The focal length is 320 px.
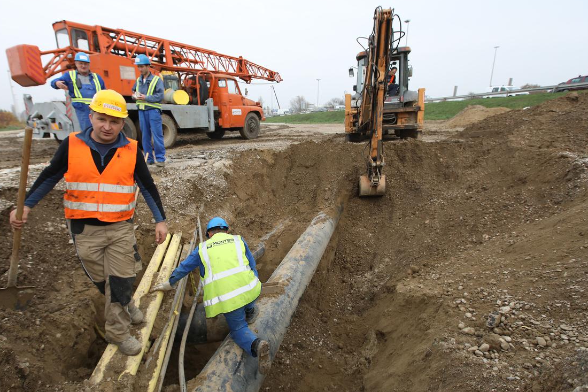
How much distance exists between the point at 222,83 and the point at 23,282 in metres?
9.31

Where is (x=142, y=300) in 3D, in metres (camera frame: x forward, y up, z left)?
(3.21, -1.07, 1.55)

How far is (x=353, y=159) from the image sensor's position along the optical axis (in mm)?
7343

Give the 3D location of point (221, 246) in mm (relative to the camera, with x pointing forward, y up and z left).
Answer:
(2777, -440, 643)

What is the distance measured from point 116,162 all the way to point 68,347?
176 cm

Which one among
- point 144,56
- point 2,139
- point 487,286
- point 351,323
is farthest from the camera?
point 2,139

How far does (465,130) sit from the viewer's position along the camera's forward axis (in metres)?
9.42

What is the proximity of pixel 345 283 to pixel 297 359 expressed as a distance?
63.8 inches

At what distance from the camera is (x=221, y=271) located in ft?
8.86

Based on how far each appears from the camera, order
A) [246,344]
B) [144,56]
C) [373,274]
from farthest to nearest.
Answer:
[144,56]
[373,274]
[246,344]

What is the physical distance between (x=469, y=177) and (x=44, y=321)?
22.1ft

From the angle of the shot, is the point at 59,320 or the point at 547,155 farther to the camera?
the point at 547,155

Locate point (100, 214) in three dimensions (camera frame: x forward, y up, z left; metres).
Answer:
(2.36, -0.14, 1.47)

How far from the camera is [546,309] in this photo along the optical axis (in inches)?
99.2

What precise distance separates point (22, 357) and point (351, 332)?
318 cm

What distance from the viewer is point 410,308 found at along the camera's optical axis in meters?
3.44

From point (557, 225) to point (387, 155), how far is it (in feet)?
13.7

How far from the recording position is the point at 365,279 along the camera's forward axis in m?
4.80

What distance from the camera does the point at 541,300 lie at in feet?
8.60

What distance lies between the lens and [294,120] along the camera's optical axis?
3124 cm

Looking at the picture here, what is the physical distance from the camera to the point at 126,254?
2546 millimetres

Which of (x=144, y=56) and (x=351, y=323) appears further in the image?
(x=144, y=56)

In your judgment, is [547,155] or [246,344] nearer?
[246,344]
